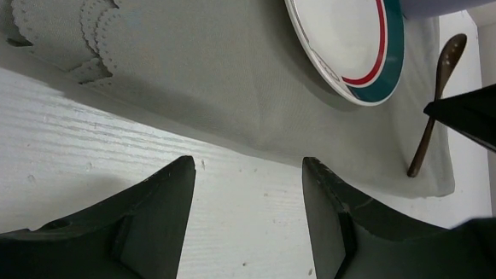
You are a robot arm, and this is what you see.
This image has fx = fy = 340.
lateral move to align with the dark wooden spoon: right by 20.8 cm
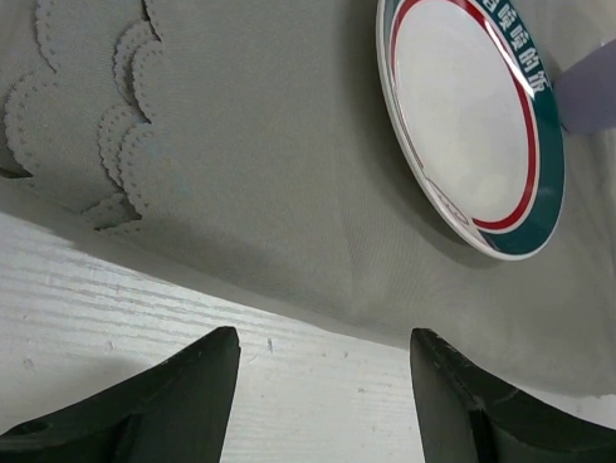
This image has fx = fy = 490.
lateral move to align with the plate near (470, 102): right by 8.6 cm
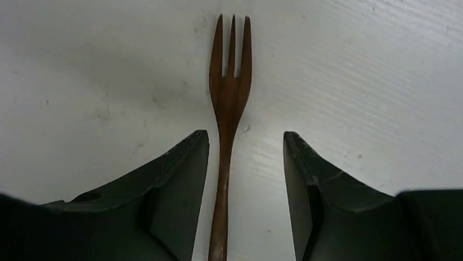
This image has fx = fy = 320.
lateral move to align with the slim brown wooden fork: left by 1.3 cm
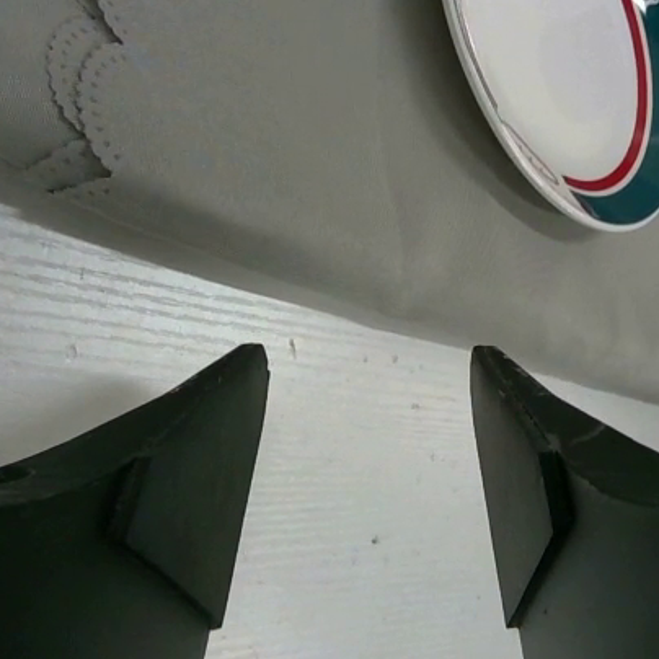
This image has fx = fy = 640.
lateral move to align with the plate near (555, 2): right by 8.1 cm
